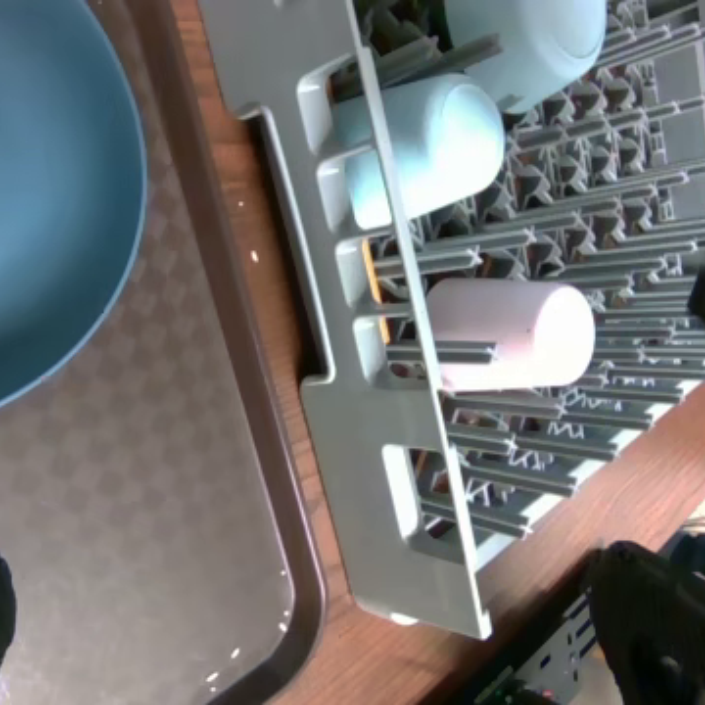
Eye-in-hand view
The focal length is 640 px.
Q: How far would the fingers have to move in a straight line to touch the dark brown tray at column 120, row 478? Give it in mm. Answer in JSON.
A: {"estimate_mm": 235}
